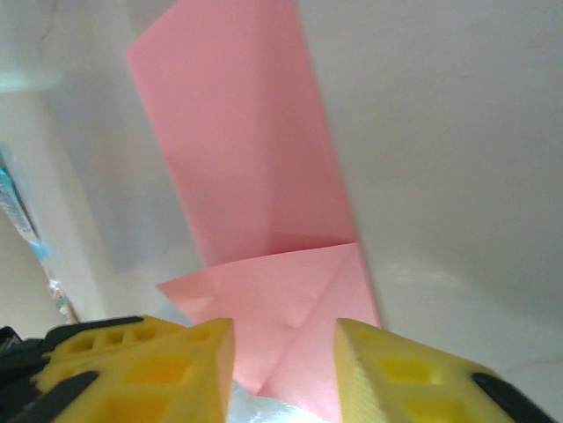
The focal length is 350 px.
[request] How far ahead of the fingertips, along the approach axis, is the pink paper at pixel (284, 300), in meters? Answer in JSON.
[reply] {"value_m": 0.05}
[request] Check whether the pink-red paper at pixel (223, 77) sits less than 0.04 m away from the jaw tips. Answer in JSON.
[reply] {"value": false}
